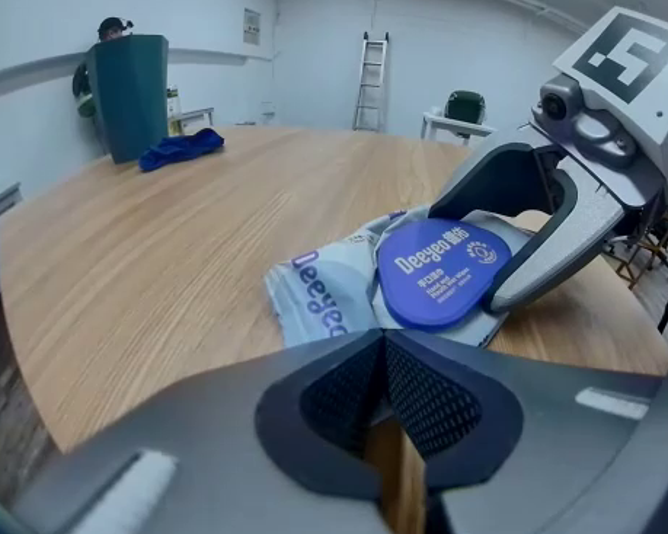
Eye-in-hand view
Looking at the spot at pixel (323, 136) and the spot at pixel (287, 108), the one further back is the spot at pixel (287, 108).
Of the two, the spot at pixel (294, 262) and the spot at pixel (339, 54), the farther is the spot at pixel (339, 54).
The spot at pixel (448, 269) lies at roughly 12 cm from the camera.
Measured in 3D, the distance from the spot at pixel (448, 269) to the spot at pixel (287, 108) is 442 cm.
